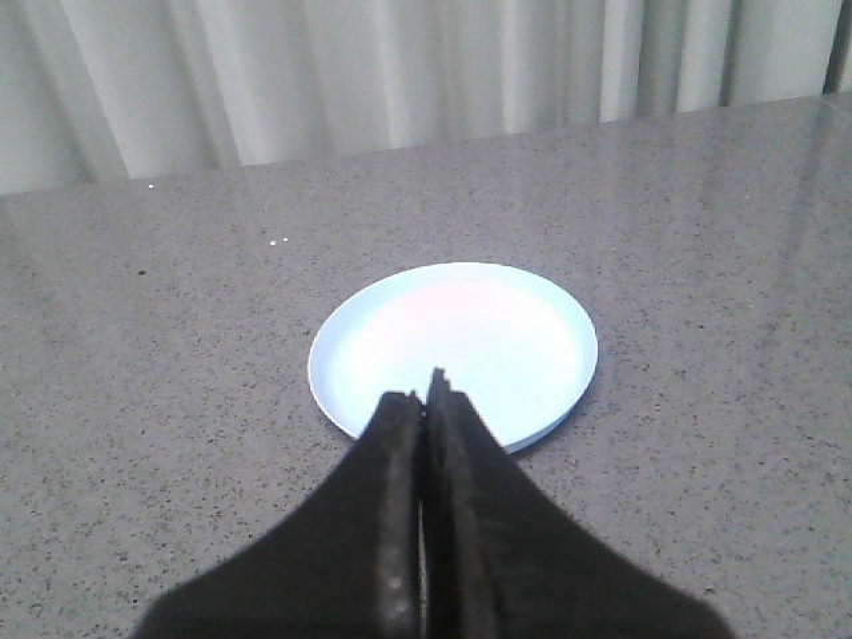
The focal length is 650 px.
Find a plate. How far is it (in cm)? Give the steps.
Pixel: (513, 340)
Opposite edges: (315, 341), (595, 365)
Size in pixels = sqrt((595 - 315)^2 + (365 - 341)^2) = 281 px
True size: about 18.3 cm
Distance = focal length * true size / size in pixels = 650 * 18.3 / 281 = 42.3 cm
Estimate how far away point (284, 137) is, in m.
0.728
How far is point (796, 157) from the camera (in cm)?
60.5
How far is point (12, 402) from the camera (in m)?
0.456
